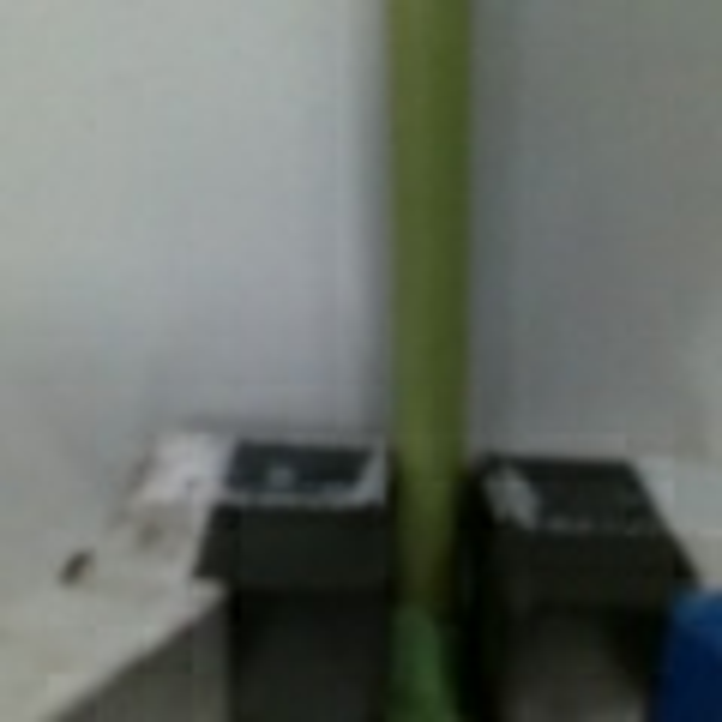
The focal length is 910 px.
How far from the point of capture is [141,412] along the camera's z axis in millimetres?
104

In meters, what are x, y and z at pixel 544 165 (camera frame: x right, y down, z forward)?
(0.018, -0.026, 0.105)

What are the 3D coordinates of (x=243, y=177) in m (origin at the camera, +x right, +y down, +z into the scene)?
(-0.017, -0.024, 0.104)

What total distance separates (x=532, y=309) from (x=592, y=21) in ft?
0.11

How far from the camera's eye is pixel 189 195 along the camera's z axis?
0.341ft

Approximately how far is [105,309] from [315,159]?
2.9cm

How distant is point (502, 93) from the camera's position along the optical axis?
0.10 meters

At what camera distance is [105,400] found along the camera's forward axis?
0.10 metres

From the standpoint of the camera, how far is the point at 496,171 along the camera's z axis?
0.343ft

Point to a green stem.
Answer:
[430, 303]

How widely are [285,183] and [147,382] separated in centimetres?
2.8

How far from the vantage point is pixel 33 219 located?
4.09 inches

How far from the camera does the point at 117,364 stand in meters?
0.10

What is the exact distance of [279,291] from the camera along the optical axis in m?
0.10
